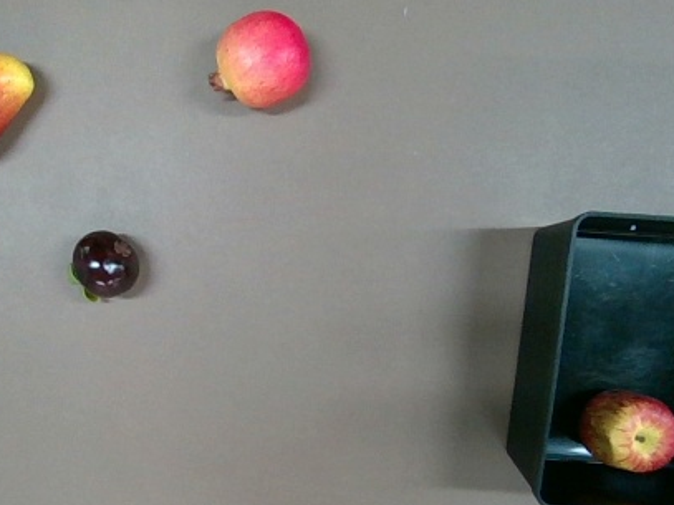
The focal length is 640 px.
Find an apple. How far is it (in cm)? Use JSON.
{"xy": [630, 429], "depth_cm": 54.9}
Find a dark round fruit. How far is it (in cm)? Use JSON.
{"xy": [103, 257], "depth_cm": 56.7}
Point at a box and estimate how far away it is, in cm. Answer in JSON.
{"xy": [623, 313], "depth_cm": 60.0}
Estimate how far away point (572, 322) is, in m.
0.604
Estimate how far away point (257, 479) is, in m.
0.645
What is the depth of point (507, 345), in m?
0.612
